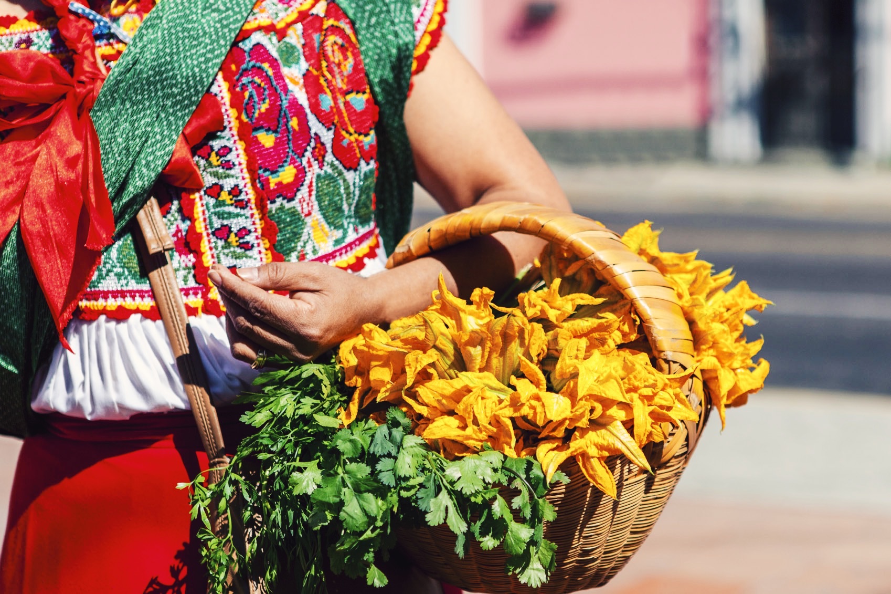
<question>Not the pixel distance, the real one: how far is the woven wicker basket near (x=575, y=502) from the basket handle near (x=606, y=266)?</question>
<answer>Approximately 0.20 m.</answer>
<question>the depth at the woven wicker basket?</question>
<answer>The woven wicker basket sits about 1.35 m away.</answer>
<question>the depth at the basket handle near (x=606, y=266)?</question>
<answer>Depth: 1.39 m.</answer>
